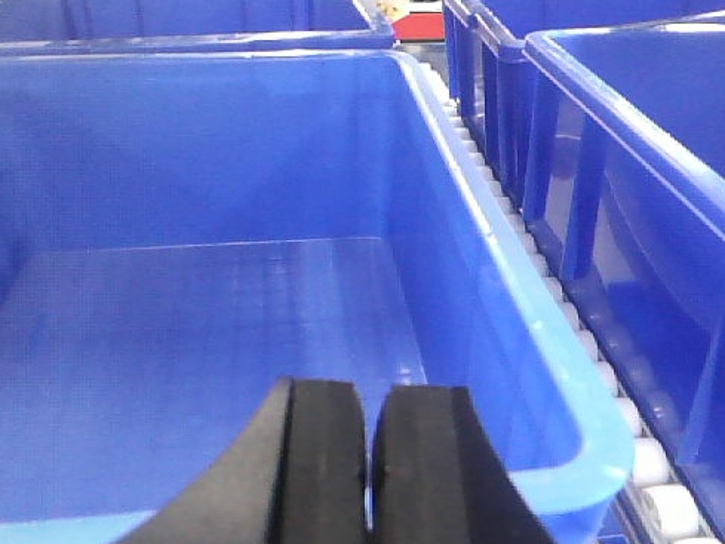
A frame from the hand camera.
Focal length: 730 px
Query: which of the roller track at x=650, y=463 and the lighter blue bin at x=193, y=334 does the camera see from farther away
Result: Probably the lighter blue bin.
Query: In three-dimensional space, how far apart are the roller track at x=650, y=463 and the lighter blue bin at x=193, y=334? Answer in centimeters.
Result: Somewhere around 29.9 cm.
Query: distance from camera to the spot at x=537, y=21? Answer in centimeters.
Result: Roughly 83.5 cm from the viewpoint.
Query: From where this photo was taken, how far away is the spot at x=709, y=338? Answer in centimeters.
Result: Close to 37.6 cm.
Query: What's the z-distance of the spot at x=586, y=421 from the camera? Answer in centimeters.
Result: Close to 22.2 cm.
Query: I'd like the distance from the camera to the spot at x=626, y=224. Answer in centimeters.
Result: 46.0 cm, roughly.
